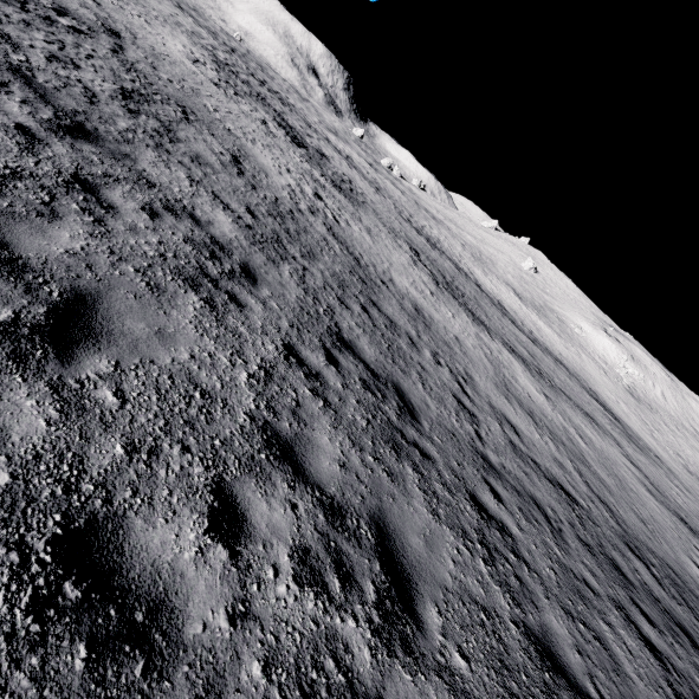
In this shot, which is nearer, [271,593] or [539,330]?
[271,593]

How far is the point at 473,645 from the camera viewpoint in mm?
3860

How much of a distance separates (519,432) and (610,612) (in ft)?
19.0

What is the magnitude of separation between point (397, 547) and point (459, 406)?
247 inches

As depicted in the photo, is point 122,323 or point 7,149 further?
point 7,149

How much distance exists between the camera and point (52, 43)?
10214 mm

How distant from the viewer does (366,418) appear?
6.15 meters

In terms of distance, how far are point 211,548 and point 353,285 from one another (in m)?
9.73

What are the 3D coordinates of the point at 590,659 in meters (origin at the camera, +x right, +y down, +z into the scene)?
(3.29, 4.22, 5.04)

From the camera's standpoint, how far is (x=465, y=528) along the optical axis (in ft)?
18.2

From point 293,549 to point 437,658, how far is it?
1694mm

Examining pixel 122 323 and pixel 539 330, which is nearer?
pixel 122 323

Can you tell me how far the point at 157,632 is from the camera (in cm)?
226

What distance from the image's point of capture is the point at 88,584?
7.31 feet

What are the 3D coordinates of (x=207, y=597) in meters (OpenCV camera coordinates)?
(-0.99, 1.73, 2.60)

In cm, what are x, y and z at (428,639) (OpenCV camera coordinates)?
(76, 277, 354)

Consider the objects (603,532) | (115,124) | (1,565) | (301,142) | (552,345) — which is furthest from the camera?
(552,345)

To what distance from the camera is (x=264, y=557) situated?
10.2ft

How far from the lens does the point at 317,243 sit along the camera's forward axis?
12750 mm

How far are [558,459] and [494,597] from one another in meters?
9.48

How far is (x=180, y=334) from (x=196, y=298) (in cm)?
106

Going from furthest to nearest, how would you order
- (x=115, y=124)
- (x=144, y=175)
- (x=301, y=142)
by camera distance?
(x=301, y=142), (x=115, y=124), (x=144, y=175)

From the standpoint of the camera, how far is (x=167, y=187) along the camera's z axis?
8200 mm
